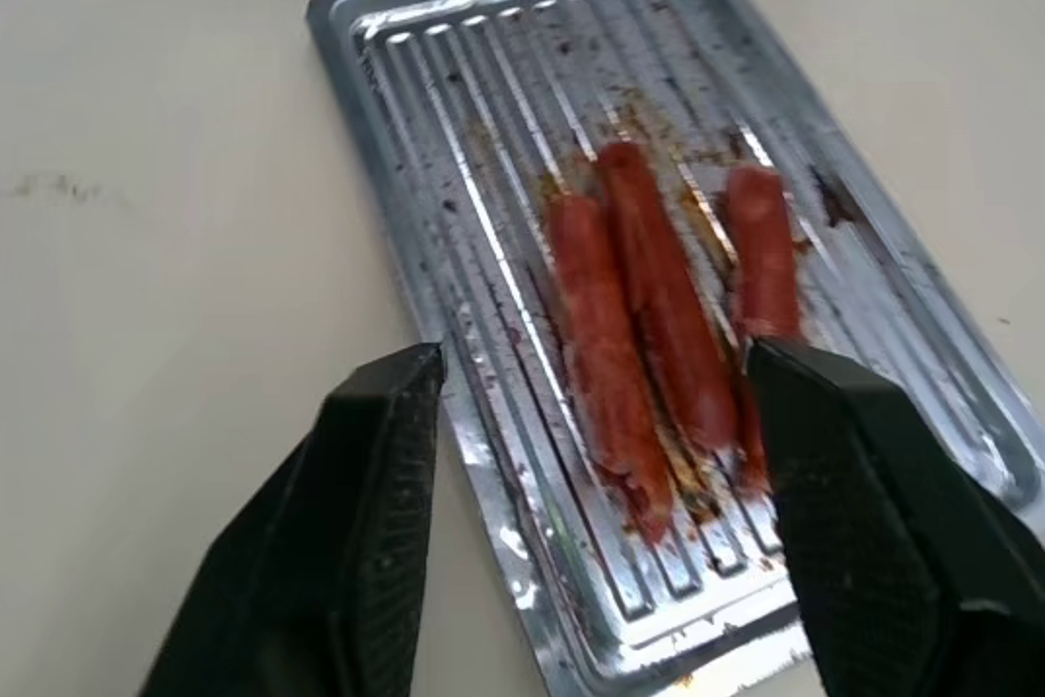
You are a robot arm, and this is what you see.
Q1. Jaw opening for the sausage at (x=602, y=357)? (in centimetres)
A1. 1.7

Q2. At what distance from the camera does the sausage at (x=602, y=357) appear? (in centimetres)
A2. 18.9

